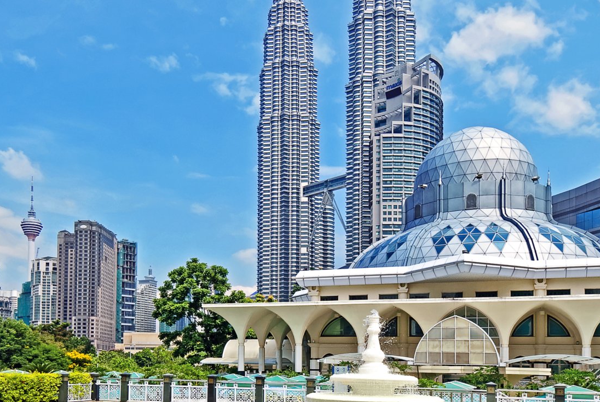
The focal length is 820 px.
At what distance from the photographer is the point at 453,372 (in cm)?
4270

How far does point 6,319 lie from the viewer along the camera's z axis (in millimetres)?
47656

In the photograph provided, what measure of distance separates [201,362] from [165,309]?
4.28m

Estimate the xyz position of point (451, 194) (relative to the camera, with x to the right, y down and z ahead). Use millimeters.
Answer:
(10467, -506, 58153)

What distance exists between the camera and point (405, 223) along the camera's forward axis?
6542cm

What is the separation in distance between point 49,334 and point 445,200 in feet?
103

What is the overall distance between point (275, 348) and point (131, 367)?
19.5 meters

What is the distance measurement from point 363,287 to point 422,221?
40.5ft

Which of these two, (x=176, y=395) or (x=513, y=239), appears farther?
(x=513, y=239)

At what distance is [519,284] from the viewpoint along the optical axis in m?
48.3

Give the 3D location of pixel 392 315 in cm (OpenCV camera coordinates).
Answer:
(544, 684, 5005)

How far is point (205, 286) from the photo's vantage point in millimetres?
55298

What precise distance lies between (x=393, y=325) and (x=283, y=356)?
1191 centimetres

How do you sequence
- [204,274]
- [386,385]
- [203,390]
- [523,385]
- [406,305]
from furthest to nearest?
[204,274]
[406,305]
[523,385]
[203,390]
[386,385]

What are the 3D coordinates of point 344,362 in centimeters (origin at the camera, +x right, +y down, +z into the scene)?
(229, 858, 4448)

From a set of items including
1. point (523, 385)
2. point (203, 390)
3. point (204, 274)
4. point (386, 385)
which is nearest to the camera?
point (386, 385)

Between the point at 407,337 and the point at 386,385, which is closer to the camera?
the point at 386,385

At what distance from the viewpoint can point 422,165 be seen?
6289 centimetres

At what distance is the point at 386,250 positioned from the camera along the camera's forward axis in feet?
181

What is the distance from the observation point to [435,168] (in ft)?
197

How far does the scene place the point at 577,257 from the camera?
50306 millimetres

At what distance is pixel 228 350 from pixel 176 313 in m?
4.47

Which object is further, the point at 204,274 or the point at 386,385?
the point at 204,274
